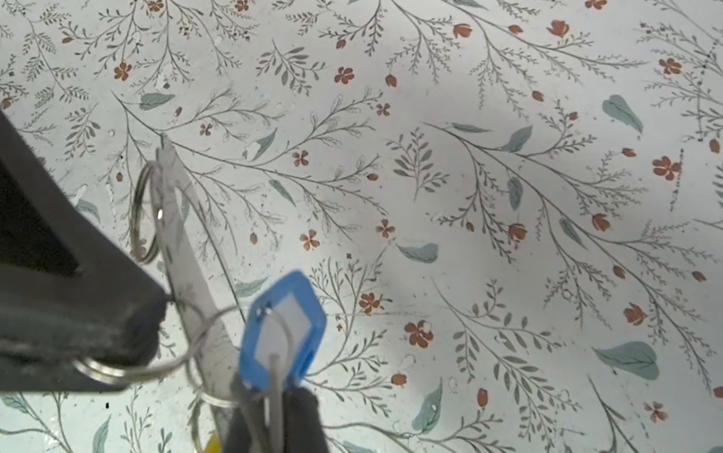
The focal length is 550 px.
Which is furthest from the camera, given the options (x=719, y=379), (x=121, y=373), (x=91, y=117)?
(x=91, y=117)

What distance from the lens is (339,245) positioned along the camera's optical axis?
406 mm

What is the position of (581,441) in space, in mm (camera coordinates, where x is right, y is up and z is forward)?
(120, -107, 362)

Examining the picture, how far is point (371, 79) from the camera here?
17.74 inches

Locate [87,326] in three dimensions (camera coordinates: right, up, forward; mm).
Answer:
(-47, -16, 93)

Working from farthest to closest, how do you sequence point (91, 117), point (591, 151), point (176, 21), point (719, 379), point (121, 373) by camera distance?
point (176, 21) → point (91, 117) → point (591, 151) → point (719, 379) → point (121, 373)

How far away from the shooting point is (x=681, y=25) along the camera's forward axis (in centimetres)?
44.9

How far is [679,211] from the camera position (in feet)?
1.318

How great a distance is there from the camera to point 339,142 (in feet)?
1.417

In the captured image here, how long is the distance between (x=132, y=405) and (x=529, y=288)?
26.9 cm

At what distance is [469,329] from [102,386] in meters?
0.310

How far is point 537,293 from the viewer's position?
1.278 feet

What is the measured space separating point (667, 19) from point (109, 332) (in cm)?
48.5

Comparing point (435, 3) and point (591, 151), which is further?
point (435, 3)

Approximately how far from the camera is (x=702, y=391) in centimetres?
36.8

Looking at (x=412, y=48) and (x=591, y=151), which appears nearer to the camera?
(x=591, y=151)

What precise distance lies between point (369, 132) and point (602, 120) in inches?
6.60

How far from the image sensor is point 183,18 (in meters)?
0.486

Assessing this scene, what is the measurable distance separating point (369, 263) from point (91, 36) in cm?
33.9

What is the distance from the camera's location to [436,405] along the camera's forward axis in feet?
1.217

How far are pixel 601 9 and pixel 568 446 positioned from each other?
30.5 centimetres

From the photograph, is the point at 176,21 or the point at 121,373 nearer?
the point at 121,373

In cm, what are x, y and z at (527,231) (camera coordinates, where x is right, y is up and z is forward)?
(10.9, 0.1, 40.3)
